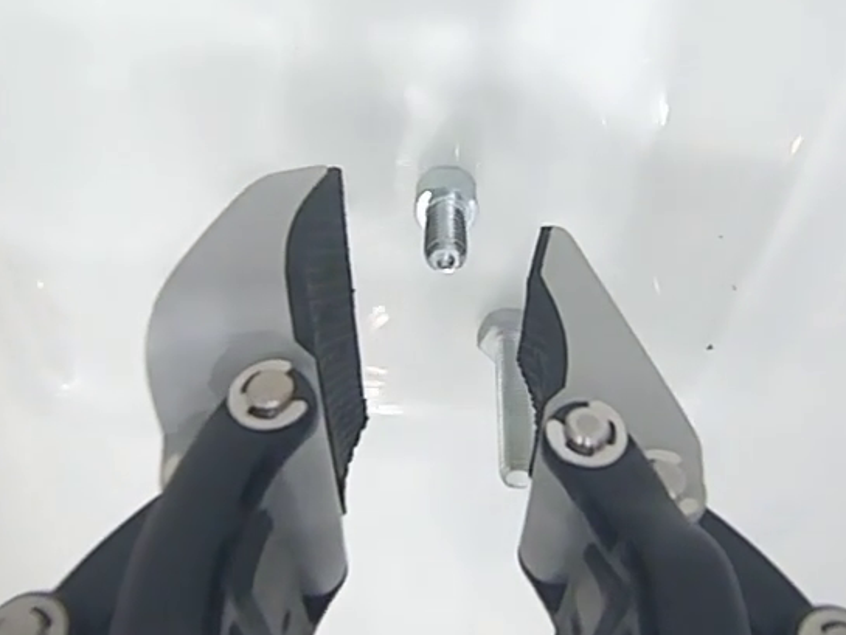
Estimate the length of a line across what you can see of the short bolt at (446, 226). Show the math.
Real span ~ 2.1 cm
Opposite edges: (446, 165), (446, 272)
Apparent span = 272 - 165 = 107 px
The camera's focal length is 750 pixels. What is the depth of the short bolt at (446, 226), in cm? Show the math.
Distance = focal length * real span / apparent span = 750 * 2.1 / 107 = 14.7 cm
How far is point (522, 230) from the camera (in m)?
0.154
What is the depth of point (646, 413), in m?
0.096
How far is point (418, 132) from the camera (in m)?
0.140
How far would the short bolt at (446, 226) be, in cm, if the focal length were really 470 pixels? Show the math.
Distance = focal length * real span / apparent span = 470 * 2.1 / 107 = 9.2 cm
